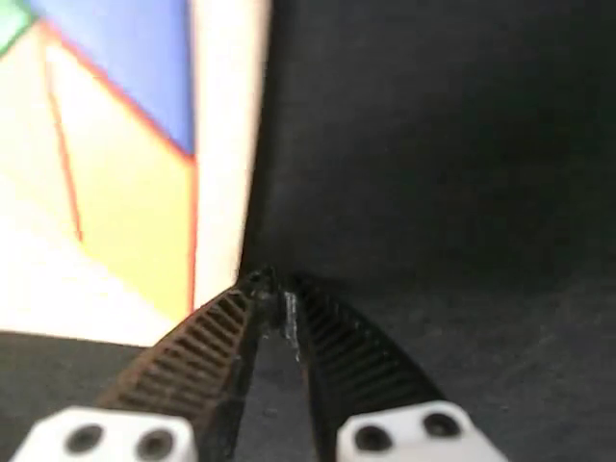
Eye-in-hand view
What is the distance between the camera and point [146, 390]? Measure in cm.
about 9 cm

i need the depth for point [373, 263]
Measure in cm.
about 11 cm

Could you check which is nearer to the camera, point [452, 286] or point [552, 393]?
point [452, 286]

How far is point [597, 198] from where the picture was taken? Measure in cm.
about 10 cm

